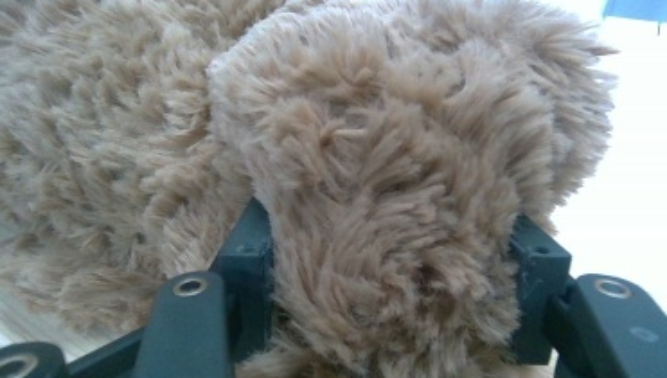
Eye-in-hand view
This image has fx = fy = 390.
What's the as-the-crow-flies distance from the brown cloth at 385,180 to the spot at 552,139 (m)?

0.036 m

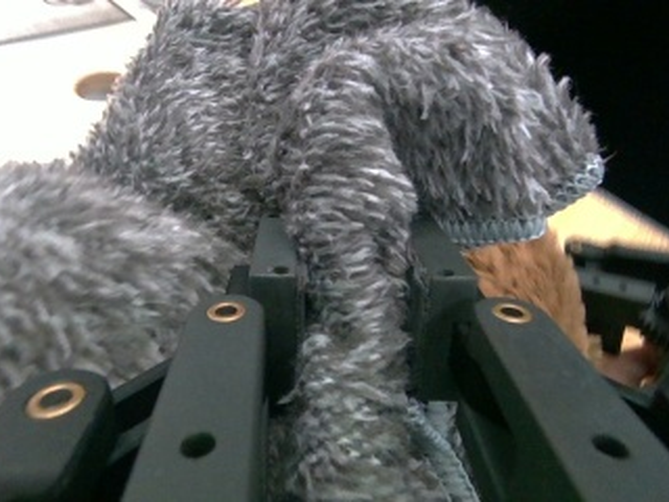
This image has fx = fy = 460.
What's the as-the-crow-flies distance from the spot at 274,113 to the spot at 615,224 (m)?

0.346 m

